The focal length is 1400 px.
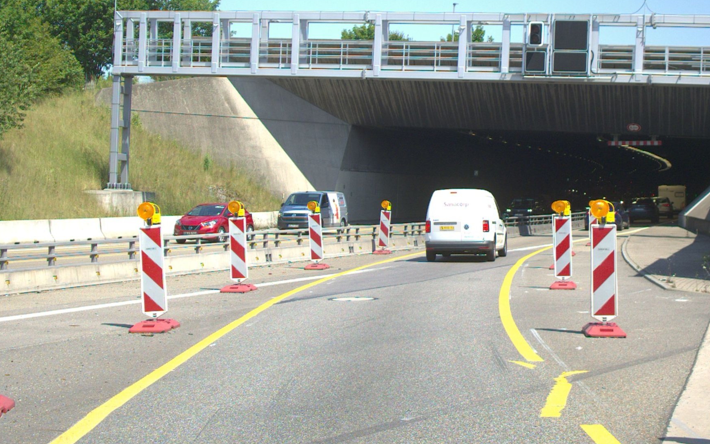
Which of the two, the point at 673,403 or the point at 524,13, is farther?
the point at 524,13

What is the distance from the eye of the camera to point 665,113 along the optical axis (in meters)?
77.2

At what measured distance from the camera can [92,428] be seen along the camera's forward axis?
30.3ft

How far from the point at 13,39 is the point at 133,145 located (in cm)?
783

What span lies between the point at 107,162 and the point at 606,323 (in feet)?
151

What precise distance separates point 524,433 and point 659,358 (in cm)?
494

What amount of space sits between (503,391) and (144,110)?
5332 cm

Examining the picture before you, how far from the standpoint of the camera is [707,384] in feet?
38.7

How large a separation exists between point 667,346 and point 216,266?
16607 mm

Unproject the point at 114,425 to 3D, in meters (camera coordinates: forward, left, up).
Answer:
(9.47, 1.63, -1.37)

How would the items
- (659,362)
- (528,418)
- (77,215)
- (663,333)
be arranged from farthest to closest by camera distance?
(77,215)
(663,333)
(659,362)
(528,418)

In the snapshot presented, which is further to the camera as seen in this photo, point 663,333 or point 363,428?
point 663,333

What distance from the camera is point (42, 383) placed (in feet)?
38.4

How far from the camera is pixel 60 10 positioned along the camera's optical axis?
75253mm

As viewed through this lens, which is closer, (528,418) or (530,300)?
(528,418)

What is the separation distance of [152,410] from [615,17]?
1916 inches

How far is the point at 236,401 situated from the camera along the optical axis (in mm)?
10560

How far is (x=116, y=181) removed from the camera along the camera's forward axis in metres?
62.5

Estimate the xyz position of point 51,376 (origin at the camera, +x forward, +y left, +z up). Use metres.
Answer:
(12.24, 2.65, -1.34)

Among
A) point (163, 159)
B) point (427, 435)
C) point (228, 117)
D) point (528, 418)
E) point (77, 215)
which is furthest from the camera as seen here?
point (228, 117)

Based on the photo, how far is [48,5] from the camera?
68303 millimetres

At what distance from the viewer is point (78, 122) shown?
2656 inches

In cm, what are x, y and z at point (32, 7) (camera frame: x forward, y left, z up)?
(6753, 1559, 1027)
